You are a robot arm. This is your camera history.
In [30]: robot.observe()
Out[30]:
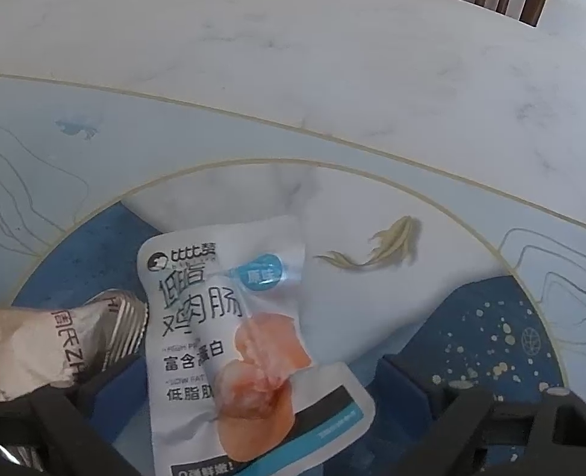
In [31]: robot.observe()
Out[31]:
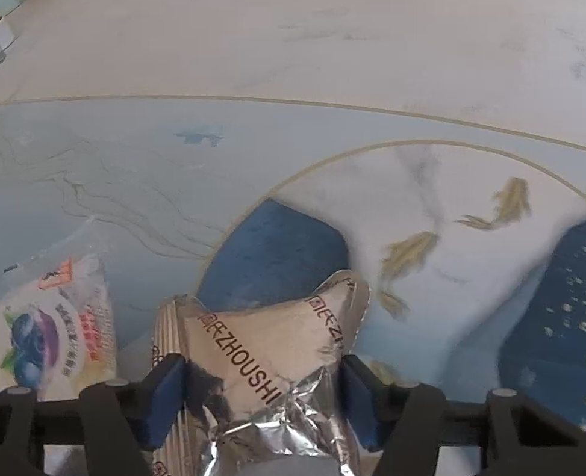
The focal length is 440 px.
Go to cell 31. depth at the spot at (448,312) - 19.3 cm
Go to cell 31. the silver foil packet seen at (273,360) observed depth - 12.8 cm
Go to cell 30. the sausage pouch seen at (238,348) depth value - 14.8 cm
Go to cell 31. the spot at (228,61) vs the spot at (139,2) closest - the spot at (228,61)
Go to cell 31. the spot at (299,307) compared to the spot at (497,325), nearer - the spot at (299,307)
